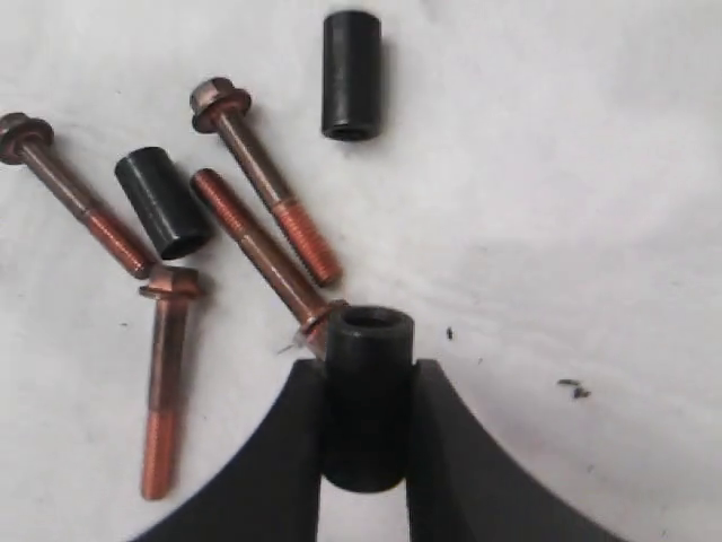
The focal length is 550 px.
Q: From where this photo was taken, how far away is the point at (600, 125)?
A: 17.1 centimeters
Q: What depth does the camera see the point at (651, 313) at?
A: 16.5 centimeters
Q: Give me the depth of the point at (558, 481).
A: 16.8 centimeters
